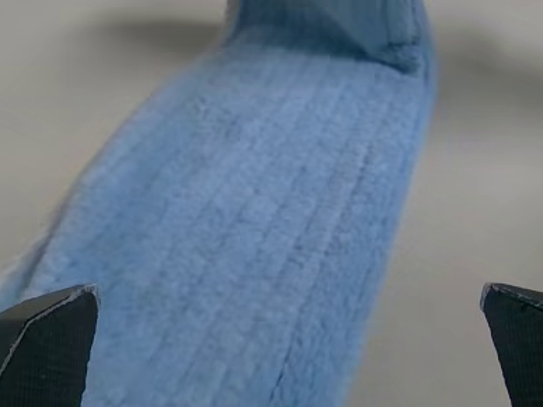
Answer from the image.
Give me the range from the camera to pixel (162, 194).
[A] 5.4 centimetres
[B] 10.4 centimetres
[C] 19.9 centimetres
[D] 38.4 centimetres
[C] 19.9 centimetres
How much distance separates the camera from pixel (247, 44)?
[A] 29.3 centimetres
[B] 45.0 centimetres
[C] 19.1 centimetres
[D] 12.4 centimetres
[A] 29.3 centimetres
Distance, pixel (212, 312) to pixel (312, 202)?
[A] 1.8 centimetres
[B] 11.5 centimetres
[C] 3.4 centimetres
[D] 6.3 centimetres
[D] 6.3 centimetres
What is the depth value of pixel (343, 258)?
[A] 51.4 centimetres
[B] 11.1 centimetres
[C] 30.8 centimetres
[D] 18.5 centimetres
[D] 18.5 centimetres
